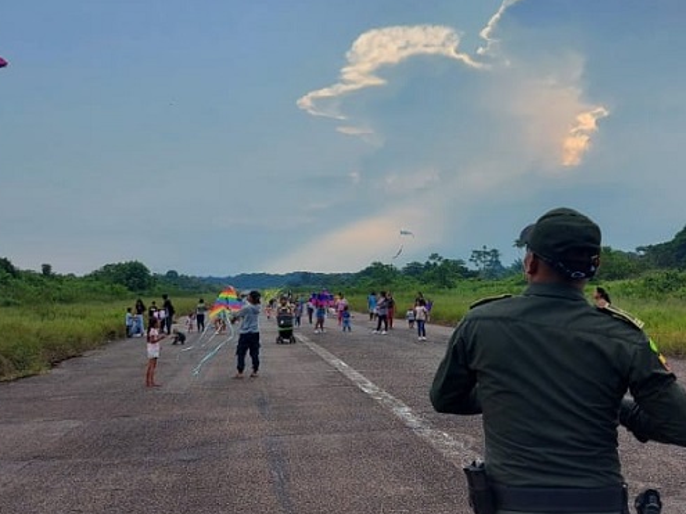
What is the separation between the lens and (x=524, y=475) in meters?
2.63

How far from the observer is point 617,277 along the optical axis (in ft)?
213

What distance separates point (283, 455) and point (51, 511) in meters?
2.47

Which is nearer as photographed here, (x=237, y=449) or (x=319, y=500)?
(x=319, y=500)

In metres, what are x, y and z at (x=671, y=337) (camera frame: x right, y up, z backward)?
(8.32, -2.04, -19.34)

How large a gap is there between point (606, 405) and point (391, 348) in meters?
19.6

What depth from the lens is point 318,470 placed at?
698 centimetres

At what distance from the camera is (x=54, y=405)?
11958mm

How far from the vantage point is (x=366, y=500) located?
593 centimetres

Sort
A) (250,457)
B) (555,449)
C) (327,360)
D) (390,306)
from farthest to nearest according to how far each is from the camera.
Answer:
(390,306), (327,360), (250,457), (555,449)

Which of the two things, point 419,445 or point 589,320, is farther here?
point 419,445

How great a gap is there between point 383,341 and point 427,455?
18.1 metres

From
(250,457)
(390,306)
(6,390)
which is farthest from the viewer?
(390,306)

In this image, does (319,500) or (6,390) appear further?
(6,390)

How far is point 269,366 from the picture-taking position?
17.4 m

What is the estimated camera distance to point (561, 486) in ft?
8.45

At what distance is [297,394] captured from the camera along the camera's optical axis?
12.4 meters

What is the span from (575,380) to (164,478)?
5.11 m

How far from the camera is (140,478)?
684 cm

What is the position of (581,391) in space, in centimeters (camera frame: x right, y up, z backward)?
(82, -46, -261)

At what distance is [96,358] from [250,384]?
9876 mm

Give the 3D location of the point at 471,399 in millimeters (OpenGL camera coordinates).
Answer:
(494, -548, -2910)

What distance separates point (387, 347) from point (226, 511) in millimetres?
17203
